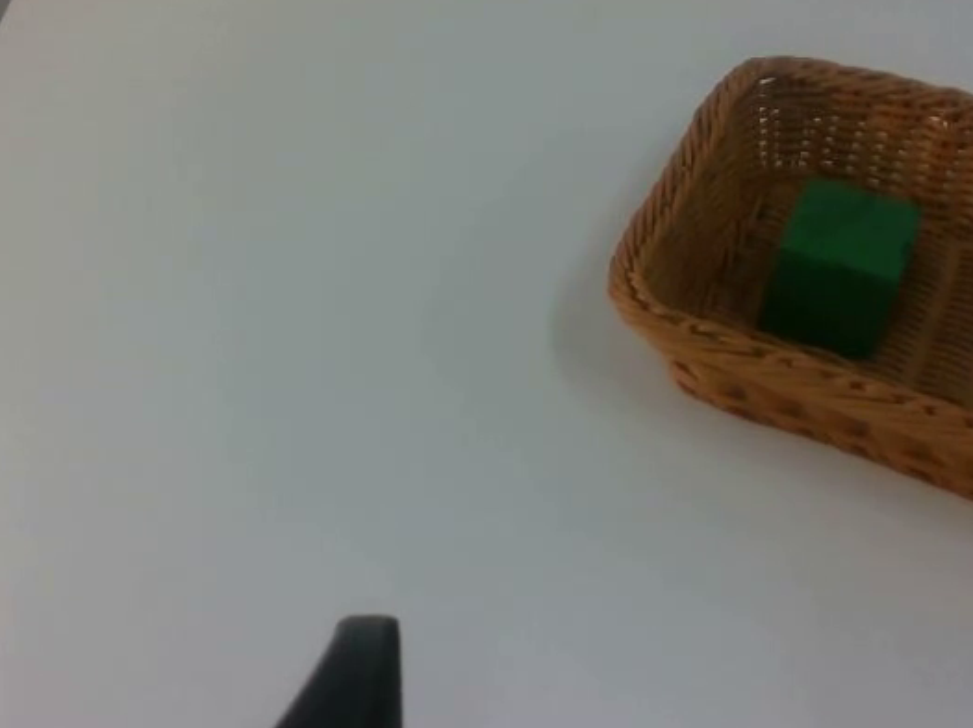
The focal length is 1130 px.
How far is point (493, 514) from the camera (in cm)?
46.0
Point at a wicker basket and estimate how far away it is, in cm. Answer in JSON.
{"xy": [929, 406], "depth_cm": 40.9}
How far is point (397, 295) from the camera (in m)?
0.540
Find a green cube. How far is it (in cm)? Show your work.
Position in the image: (846, 247)
Opposite edges: (813, 346), (864, 191)
Span in the image = sqrt((864 - 813)**2 + (346 - 191)**2) = 163 px
Real span ~ 6.8 cm
Distance from the camera = focal length * real span / span in the image = 1130 * 6.8 / 163 = 47.1 cm
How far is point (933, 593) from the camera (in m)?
0.431
